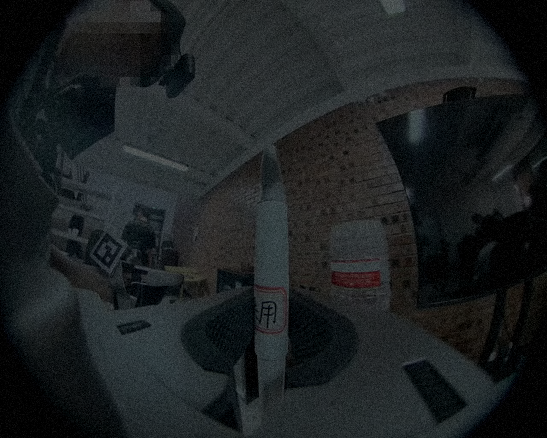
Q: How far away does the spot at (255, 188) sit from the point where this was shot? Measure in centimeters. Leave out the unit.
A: 161
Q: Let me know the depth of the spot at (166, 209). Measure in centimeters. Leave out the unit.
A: 379
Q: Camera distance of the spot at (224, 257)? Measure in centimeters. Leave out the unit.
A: 177
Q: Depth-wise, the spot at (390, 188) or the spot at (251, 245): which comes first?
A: spot at (390, 188)
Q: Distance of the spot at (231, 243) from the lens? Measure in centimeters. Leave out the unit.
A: 172
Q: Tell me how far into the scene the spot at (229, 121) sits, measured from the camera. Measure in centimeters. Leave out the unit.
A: 170
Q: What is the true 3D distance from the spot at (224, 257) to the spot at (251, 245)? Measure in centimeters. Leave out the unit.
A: 65
